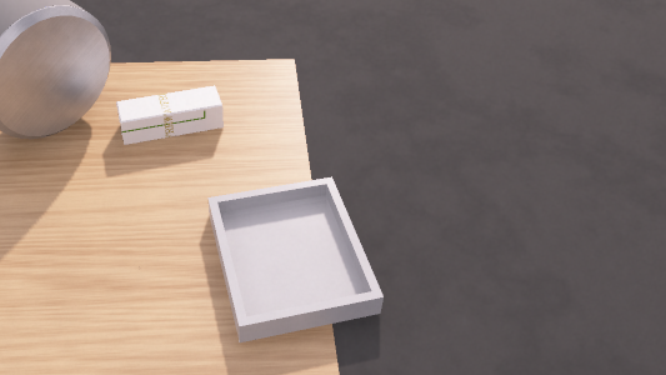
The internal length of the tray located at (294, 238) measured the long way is 3 in.
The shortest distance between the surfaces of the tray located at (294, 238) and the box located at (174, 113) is 3 in.
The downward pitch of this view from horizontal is 45 deg.
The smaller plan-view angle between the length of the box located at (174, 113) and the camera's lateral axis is 20 deg.
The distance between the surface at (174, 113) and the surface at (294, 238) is 4 in.
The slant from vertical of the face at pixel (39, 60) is 0 deg.
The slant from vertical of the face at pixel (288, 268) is 90 deg.
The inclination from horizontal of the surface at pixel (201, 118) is 90 deg.
